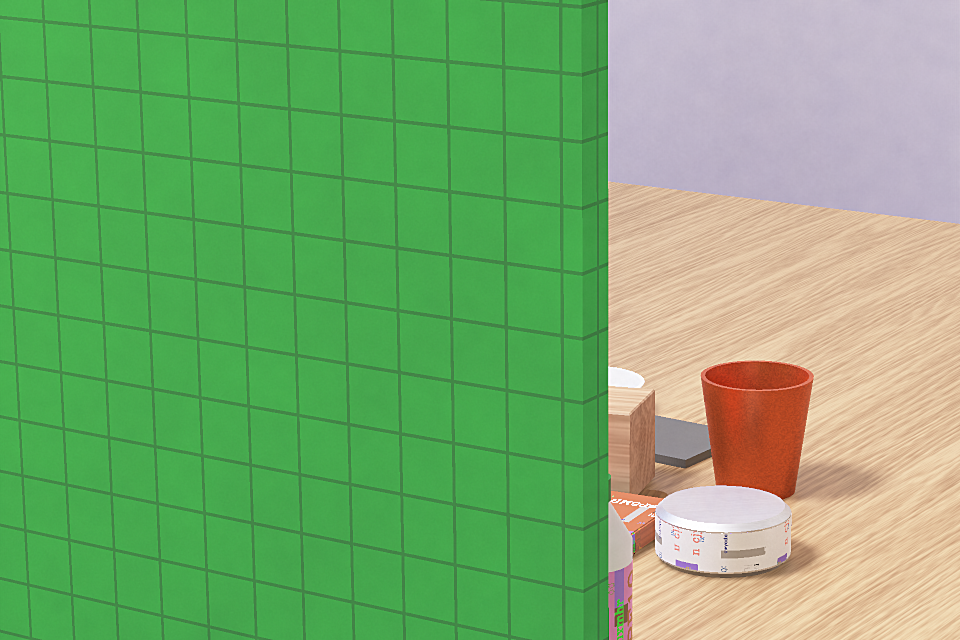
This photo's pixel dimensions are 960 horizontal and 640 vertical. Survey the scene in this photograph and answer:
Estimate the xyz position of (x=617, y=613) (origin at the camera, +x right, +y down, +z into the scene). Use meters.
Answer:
(0.076, 0.163, 1.656)

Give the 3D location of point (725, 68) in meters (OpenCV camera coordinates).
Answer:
(0.419, -0.430, 5.106)

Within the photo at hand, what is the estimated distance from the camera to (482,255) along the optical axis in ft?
3.956

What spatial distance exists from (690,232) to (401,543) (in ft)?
5.011

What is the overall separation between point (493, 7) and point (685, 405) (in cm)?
106.2

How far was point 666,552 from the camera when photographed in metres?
1.858

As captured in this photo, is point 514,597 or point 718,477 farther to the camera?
point 718,477

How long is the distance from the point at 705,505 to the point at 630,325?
578 mm

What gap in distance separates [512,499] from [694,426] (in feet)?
3.029

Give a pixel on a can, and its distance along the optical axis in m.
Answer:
[723, 531], 1.833 m

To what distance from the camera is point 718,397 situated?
197.2 cm

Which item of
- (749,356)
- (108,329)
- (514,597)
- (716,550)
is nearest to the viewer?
(514,597)

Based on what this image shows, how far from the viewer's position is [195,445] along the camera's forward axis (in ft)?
4.307

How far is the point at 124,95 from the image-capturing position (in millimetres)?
1291

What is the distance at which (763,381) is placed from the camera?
2.027m

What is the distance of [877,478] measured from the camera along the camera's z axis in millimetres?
2035

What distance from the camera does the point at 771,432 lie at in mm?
1969

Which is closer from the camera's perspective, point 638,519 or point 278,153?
point 278,153
